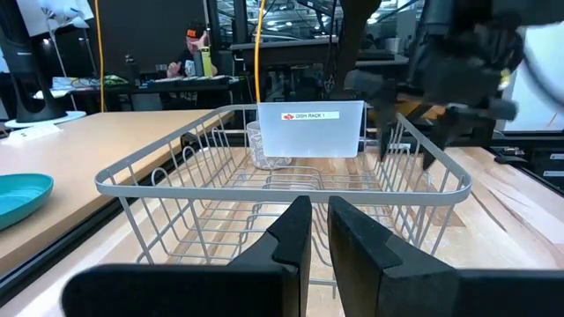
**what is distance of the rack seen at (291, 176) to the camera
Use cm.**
It's 59.0 cm away.

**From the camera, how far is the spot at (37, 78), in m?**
1.743 m.

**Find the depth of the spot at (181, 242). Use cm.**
The camera is 39.5 cm from the spot at (181, 242).

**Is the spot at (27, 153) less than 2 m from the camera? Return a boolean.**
True

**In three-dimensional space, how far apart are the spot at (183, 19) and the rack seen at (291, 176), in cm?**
Approximately 237.4 cm.

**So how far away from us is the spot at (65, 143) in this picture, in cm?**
The spot at (65, 143) sits about 91.9 cm away.

